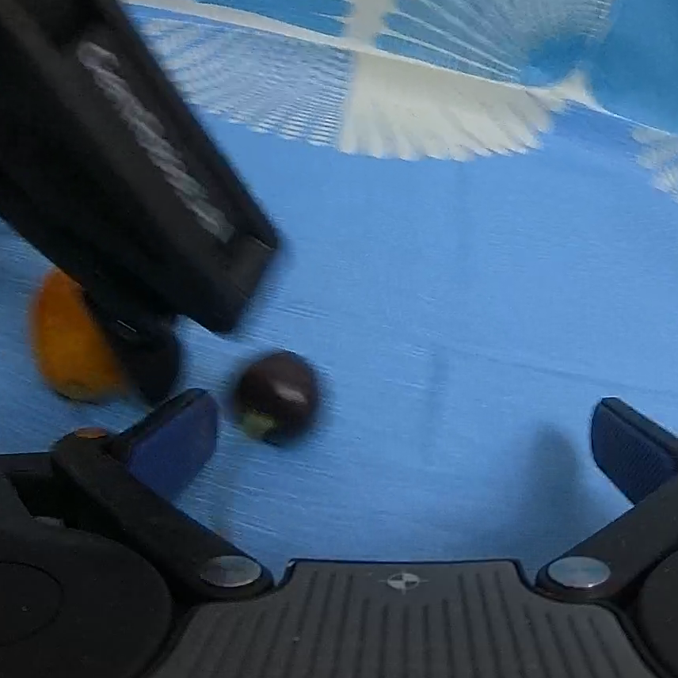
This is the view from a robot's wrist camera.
How about the dark fruit, does it exceed 5 cm across? Write 1 for yes and 0 for no. Answer: 0
Give me the range from the camera to the dark fruit. Answer: approximately 14.1 cm
